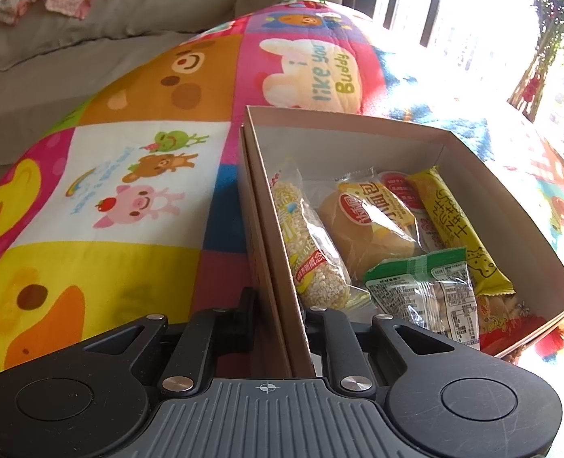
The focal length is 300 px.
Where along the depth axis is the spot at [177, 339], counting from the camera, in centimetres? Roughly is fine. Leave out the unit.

8

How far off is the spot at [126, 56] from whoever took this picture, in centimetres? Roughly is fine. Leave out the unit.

70

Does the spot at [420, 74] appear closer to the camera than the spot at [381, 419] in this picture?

nope

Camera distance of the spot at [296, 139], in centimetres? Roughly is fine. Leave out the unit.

22

